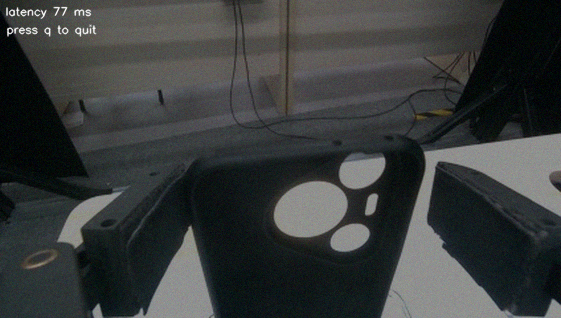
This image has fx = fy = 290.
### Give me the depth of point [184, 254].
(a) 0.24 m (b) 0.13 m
a

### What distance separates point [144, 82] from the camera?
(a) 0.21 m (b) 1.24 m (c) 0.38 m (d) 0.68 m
b

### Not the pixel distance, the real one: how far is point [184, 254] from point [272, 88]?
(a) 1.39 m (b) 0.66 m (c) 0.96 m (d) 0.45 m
a

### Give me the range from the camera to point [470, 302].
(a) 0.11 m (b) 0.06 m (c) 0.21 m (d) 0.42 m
c

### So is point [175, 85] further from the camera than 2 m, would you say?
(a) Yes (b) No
b

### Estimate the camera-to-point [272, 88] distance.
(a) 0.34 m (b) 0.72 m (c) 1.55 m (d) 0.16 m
c

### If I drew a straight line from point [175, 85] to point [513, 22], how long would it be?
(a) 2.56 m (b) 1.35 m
b

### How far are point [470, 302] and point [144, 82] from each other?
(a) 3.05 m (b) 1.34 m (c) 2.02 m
b

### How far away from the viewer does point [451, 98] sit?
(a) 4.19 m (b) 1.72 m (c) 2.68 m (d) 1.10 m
b

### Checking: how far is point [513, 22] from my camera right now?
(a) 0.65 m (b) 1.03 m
b

